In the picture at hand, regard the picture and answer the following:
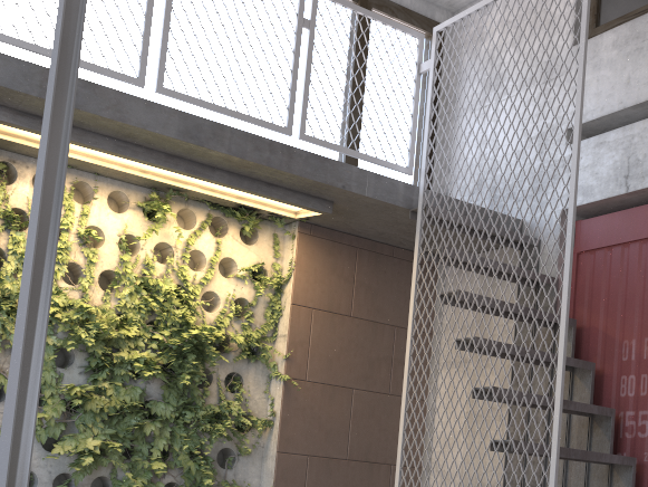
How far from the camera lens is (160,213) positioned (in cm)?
628

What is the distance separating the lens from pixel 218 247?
21.9 feet

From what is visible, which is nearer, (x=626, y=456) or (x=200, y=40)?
(x=626, y=456)

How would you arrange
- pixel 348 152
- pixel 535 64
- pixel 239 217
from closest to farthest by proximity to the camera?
pixel 348 152, pixel 239 217, pixel 535 64

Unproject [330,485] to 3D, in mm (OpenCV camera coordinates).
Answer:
(38, 1651, 6589)

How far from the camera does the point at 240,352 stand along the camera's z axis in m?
6.61

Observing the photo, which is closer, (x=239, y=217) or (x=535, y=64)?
(x=239, y=217)

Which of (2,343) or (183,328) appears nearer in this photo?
(2,343)

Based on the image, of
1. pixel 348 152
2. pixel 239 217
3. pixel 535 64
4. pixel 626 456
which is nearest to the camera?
pixel 626 456

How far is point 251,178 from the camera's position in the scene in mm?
6047

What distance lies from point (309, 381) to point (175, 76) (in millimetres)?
2176

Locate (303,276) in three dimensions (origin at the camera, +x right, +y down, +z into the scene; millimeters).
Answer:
(-136, 228, 6761)

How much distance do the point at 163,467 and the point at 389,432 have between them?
1734 millimetres

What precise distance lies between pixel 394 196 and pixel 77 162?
192cm

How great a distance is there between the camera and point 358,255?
7030 millimetres

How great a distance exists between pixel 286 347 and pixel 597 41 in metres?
2.87

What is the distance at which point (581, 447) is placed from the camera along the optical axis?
586cm

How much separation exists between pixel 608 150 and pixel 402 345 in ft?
6.55

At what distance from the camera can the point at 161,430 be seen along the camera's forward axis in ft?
20.3

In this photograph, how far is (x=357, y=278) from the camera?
22.9ft

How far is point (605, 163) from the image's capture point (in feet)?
20.6

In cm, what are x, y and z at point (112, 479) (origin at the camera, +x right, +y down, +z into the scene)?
(-131, 145, 599)

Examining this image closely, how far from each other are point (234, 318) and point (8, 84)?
2191 mm
